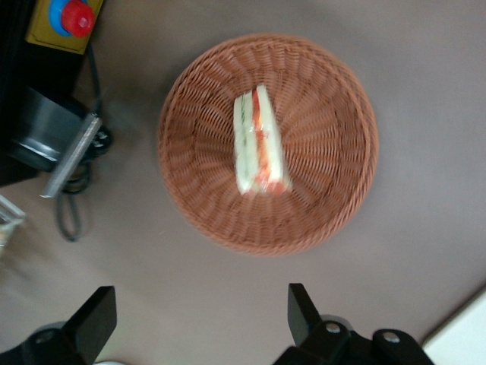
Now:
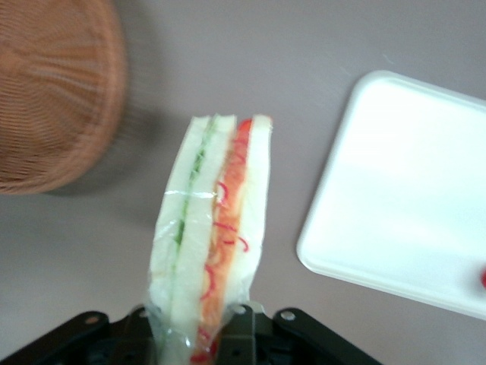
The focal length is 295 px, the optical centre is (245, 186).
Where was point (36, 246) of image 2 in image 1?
[208, 275]
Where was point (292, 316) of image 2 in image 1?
on the gripper
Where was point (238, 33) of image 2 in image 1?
[448, 178]
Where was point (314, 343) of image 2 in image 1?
on the gripper
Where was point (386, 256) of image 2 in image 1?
out of view
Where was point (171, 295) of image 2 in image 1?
moved
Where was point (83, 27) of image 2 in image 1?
[329, 140]
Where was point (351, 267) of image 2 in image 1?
out of view
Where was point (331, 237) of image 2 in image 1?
[456, 348]
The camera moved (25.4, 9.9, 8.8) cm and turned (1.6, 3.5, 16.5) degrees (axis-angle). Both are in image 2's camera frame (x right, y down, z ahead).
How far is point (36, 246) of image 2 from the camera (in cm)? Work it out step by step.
Same point in image 1: (208, 275)
Lens distortion: small
Corrected for the turn = (208, 275) rotated by (-1.6, -3.5, -16.5) degrees = (218, 294)
Parallax in x = 218 - 36 = 182 px
Pixels from centre = 218 - 245 = -27 px
Depth = (focal length × move right - pixels from centre × move ahead) / parallax = (295 × 25.4 - (-27) × 8.8) / 182 = (7493 - (-237.6)) / 182 = 7730.6 / 182 = 42.5 cm
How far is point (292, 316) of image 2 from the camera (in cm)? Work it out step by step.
Same point in image 1: it moves with the camera, so can't triangulate
Estimated depth ≈ 11.1 cm
